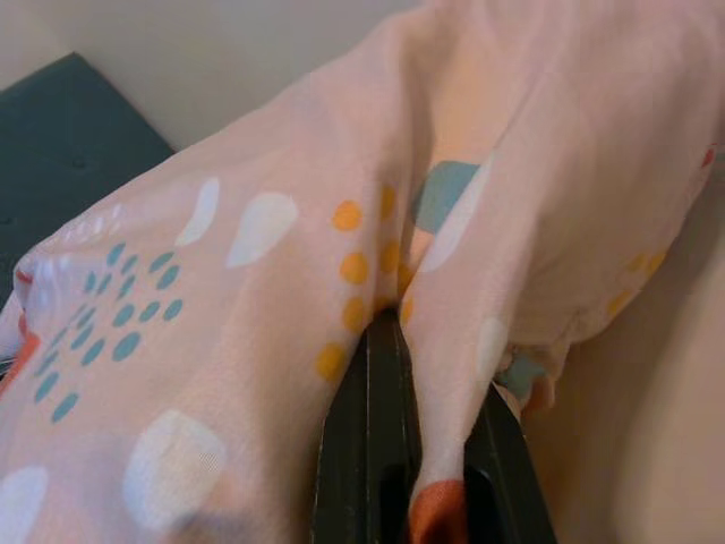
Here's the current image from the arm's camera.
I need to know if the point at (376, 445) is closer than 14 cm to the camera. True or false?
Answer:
true
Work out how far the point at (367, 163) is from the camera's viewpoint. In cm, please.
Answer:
roughly 10.2 cm
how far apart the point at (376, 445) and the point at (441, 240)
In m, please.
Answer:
roughly 0.042 m
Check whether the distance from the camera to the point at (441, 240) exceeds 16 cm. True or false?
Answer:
false
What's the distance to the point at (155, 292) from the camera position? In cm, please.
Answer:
roughly 11.7 cm
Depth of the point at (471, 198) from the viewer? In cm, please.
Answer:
roughly 9.2 cm
